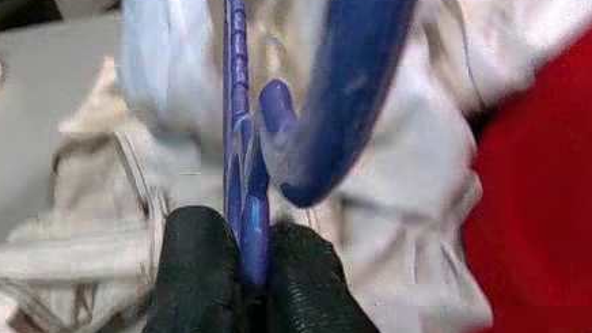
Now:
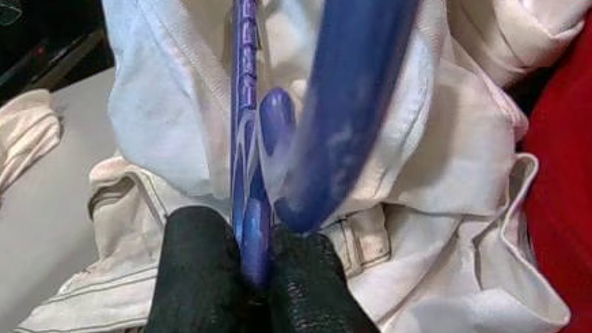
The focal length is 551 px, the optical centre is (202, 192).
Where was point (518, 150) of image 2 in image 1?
[462, 169]
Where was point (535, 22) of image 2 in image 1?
[496, 62]
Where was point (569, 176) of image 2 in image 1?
[504, 198]
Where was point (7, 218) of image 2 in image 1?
out of view
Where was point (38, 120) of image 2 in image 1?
out of view
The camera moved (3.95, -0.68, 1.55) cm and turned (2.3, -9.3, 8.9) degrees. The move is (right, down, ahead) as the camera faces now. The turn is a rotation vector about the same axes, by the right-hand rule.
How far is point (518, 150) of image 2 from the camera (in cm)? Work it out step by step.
In image 1: (462, 169)
Lens distortion: small
Corrected for the turn = (462, 169) rotated by (-2.3, 9.3, -8.9) degrees = (574, 139)
Parallax in x = 574 - 518 = 56 px
Pixels from centre = 574 - 202 = 372 px
Depth = (focal length * move right - pixels from centre * move ahead) / parallax = (551 * 3.95 - 372 * 1.55) / 56 = (2176.45 - 576.6) / 56 = 1599.85 / 56 = 28.6 cm
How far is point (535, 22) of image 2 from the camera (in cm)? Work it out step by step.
In image 1: (496, 62)
Lens distortion: small
Corrected for the turn = (496, 62) rotated by (-2.3, 9.3, -8.9) degrees = (593, 17)
Parallax in x = 593 - 535 = 58 px
Pixels from centre = 593 - 202 = 391 px
Depth = (focal length * move right - pixels from centre * move ahead) / parallax = (551 * 3.95 - 391 * 1.55) / 58 = (2176.45 - 606.05) / 58 = 1570.4 / 58 = 27.1 cm
